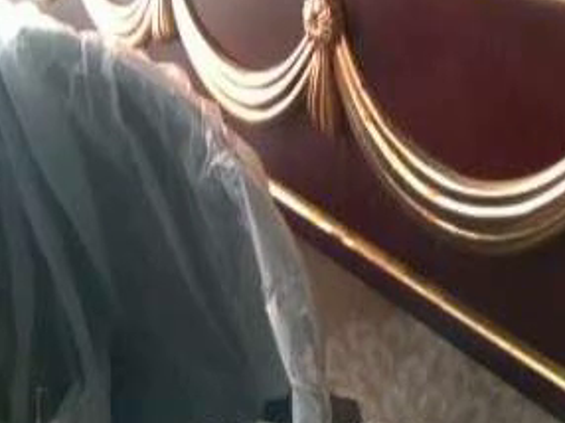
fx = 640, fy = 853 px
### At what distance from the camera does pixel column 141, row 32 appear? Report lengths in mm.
The range from the camera to pixel column 141, row 32 is 345 mm.

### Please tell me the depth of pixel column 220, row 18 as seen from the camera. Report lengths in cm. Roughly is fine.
From the lens, pixel column 220, row 18 is about 30 cm away.

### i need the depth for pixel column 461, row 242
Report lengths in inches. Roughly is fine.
In this image, the depth of pixel column 461, row 242 is roughly 9 in.

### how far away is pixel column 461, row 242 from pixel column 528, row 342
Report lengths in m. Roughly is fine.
A string stretched from pixel column 528, row 342 to pixel column 461, row 242 would measure 0.03 m.

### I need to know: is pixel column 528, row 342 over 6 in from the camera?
Yes

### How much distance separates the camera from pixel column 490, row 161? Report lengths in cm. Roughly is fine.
The camera sees pixel column 490, row 161 at a depth of 21 cm.

